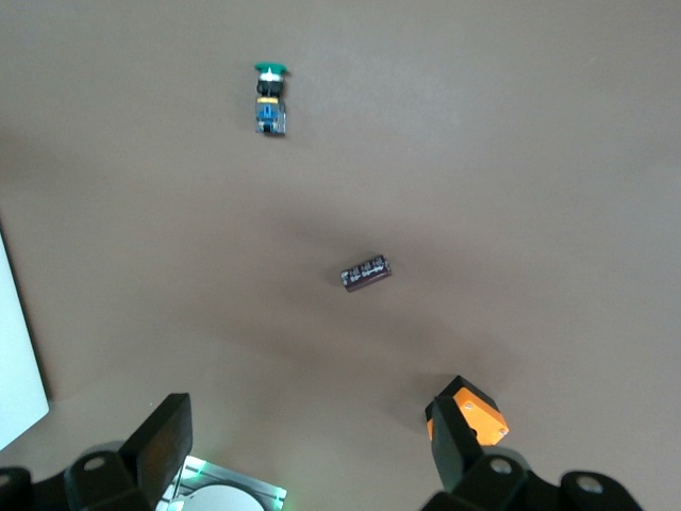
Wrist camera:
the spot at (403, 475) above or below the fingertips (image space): Below.
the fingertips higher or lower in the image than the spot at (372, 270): Lower.
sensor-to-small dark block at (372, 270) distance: 21 inches.
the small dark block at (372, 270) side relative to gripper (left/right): Right.
